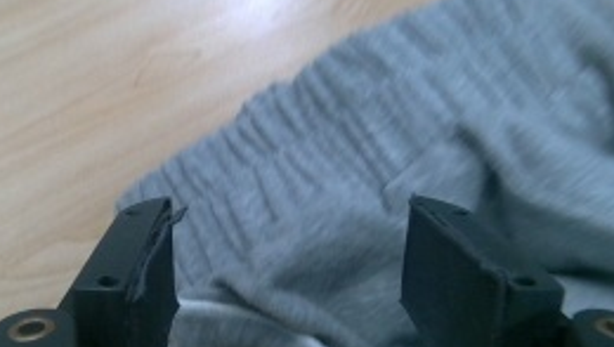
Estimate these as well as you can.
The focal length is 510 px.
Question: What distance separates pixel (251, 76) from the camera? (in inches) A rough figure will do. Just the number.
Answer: 8

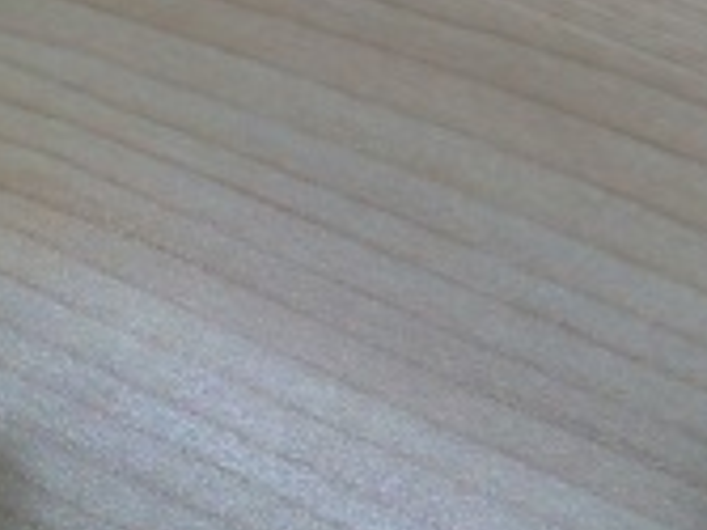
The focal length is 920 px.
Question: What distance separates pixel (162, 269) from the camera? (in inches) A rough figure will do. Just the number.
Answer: 4

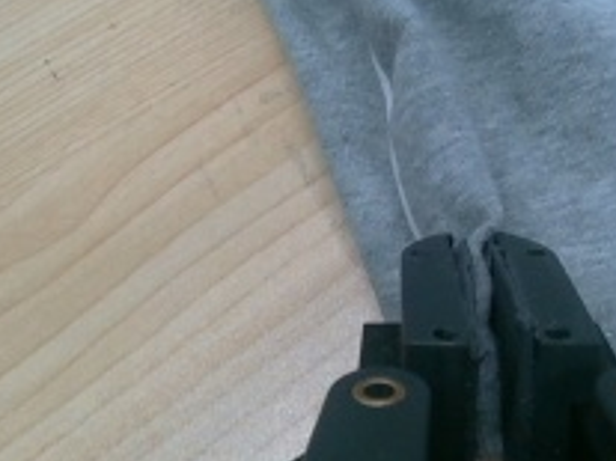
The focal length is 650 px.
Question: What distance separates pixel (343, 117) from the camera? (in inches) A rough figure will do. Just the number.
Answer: 5

